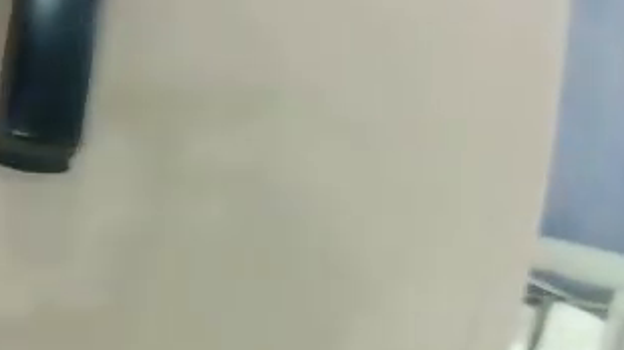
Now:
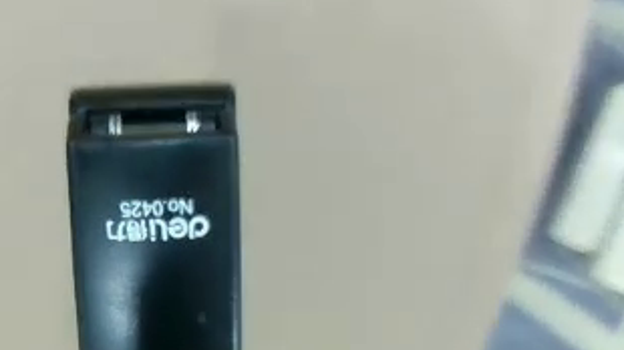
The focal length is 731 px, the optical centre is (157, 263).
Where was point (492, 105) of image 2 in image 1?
out of view
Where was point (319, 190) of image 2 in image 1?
out of view
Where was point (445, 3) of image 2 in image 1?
[389, 344]
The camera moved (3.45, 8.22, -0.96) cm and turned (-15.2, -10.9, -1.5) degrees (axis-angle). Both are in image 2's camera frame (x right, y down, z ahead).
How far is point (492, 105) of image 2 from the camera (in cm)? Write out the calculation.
In image 1: out of view, so can't triangulate
Estimated depth ≈ 34.3 cm
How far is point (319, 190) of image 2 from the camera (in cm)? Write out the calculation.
In image 1: out of view, so can't triangulate
Estimated depth ≈ 35.7 cm
